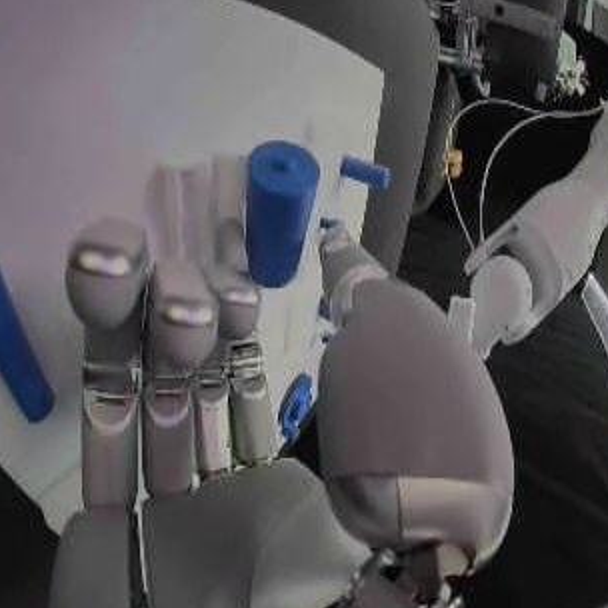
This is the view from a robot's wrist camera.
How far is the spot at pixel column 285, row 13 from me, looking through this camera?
126 mm
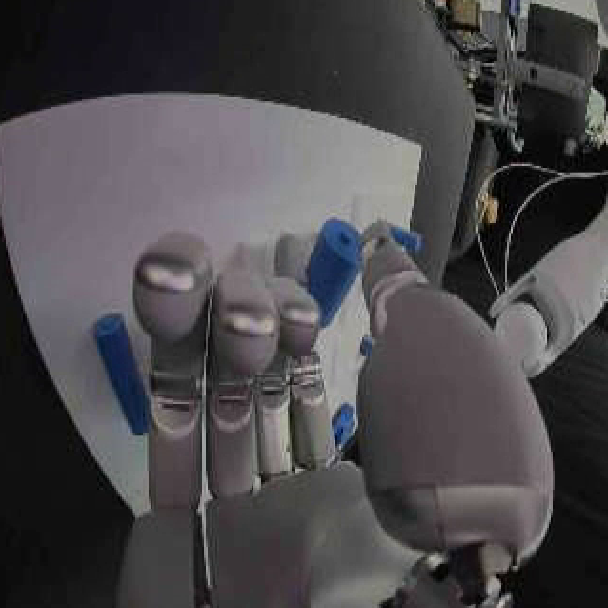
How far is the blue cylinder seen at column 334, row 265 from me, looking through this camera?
156 mm
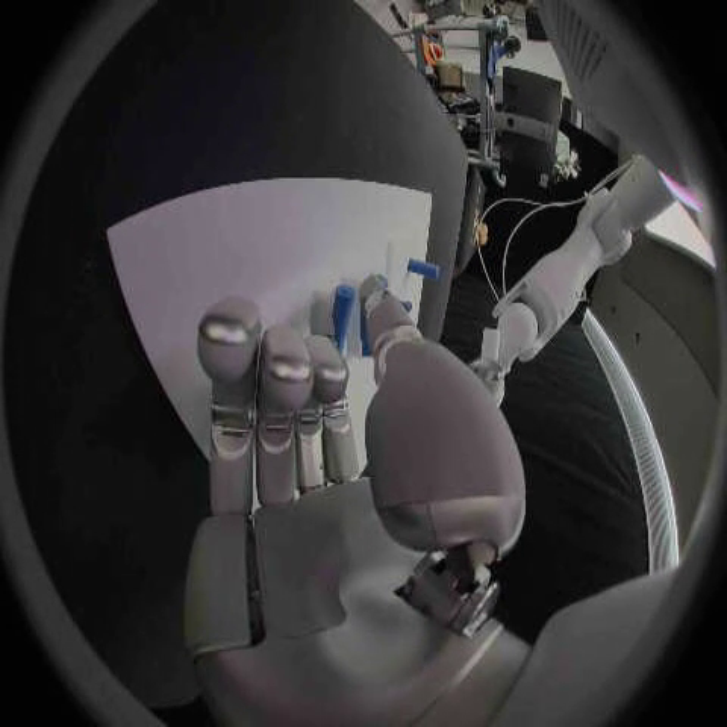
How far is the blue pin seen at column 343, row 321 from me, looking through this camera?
160 mm
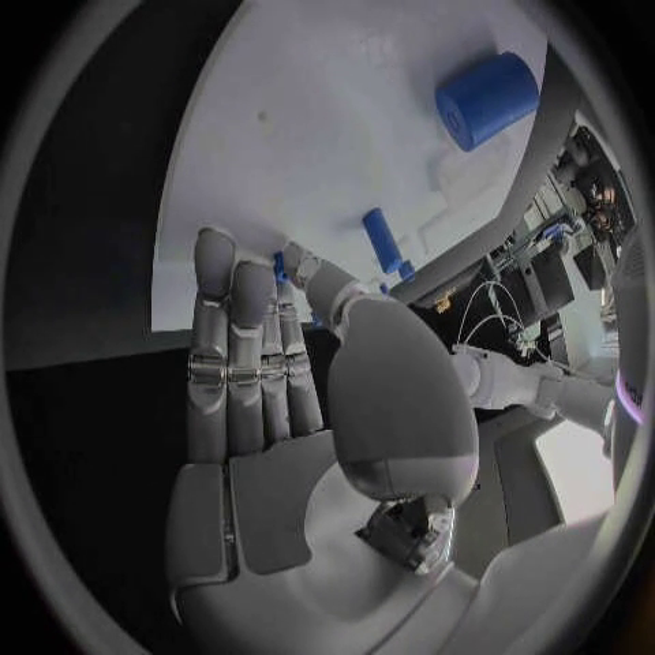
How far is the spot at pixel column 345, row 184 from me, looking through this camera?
103 mm
